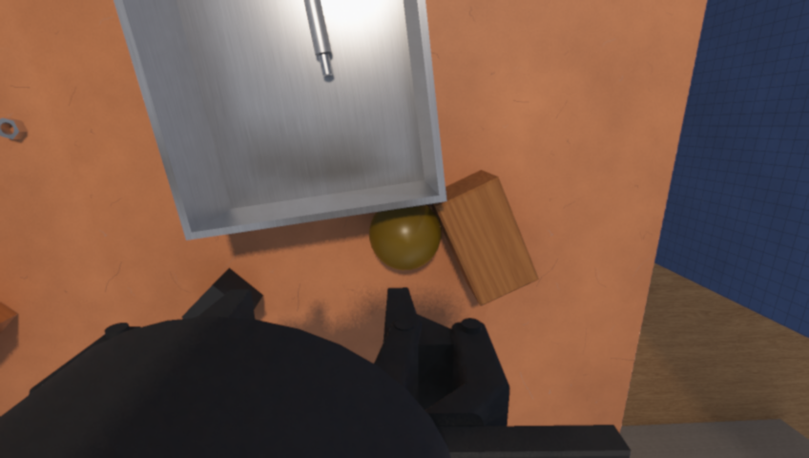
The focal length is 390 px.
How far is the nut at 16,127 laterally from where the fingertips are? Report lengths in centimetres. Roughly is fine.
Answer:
Looks like 17 centimetres left.
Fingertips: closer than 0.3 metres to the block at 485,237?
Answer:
Yes.
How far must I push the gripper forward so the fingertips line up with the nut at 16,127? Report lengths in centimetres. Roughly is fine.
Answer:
I'd say 10 centimetres.
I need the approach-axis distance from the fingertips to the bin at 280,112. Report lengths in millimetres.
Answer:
114 millimetres.
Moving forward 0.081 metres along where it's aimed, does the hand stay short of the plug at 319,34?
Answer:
Yes.
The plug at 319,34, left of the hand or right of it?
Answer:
That's left.
